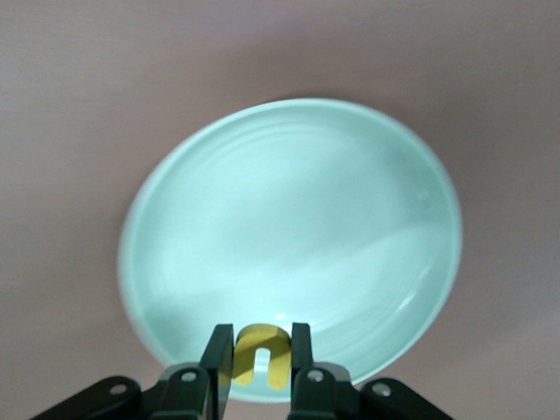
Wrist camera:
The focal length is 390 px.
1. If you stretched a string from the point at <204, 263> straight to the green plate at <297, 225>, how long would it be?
approximately 61 mm
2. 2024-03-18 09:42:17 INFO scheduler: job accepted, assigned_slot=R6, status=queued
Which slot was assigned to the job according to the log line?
The job was assigned to slot R6.
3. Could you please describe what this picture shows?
The picture shows a black gripper holding a small yellow arch-shaped object above a pale turquoise plate on a plain surface.
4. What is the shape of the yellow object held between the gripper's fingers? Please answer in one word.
Arch
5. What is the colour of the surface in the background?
Greyish brown
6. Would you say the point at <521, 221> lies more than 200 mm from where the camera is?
yes
